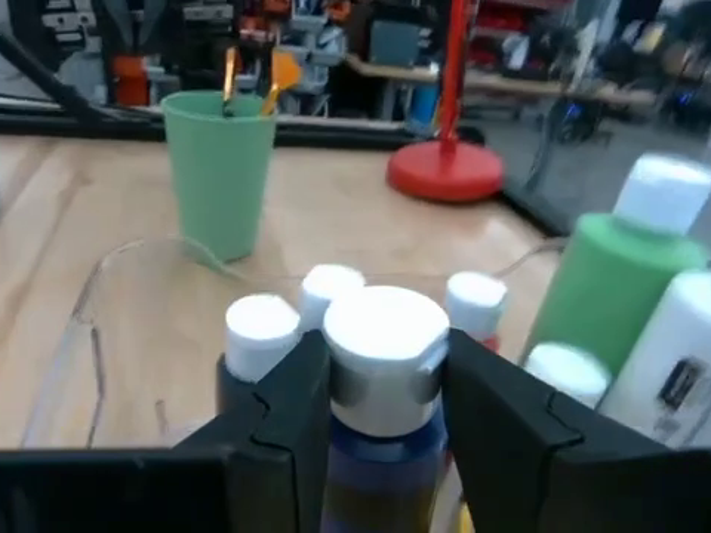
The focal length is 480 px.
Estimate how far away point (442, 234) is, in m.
0.503
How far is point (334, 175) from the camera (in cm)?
61.7
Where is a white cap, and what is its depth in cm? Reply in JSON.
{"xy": [670, 182], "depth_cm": 17.1}
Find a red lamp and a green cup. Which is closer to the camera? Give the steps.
Red lamp: pixel (446, 171), depth: about 58.6 cm
Green cup: pixel (219, 147), depth: about 34.1 cm
Compare the depths: 34.1 < 58.6
Closer: green cup
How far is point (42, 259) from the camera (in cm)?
37.5
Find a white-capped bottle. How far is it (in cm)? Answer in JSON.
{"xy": [710, 387], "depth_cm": 14.8}
